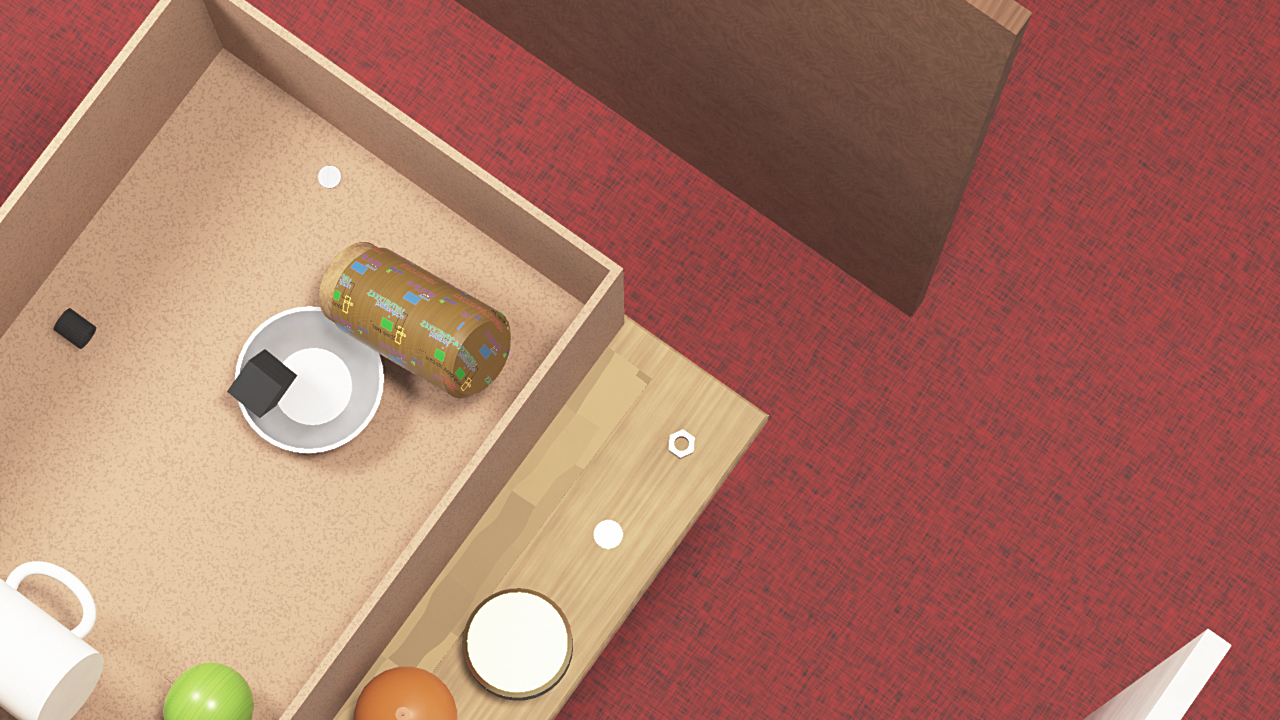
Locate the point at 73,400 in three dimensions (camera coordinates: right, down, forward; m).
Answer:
(-0.448, 0.032, 3.023)

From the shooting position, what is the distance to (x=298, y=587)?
299.7 centimetres

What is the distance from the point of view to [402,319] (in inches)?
114.16

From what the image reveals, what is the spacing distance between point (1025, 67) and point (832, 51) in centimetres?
78.1

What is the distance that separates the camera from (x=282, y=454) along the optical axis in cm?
301.5

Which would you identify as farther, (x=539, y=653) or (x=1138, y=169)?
(x=1138, y=169)

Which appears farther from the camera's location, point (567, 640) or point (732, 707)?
point (732, 707)

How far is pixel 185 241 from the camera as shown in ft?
9.99

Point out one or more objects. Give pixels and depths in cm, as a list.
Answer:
- coin (329, 176): 305.2 cm
- cap (75, 328): 301.1 cm

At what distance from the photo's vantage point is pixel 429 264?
3.04 m

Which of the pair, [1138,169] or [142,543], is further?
[1138,169]

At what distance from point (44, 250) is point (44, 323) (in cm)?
7.7

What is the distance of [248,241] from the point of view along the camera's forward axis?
3.04 meters

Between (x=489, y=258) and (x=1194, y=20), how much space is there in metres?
1.05

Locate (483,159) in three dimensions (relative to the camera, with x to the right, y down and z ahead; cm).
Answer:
(-15.5, -19.9, 378.9)

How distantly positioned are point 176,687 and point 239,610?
0.10 m

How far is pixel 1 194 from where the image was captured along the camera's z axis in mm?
3783

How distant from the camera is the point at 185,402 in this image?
9.916ft
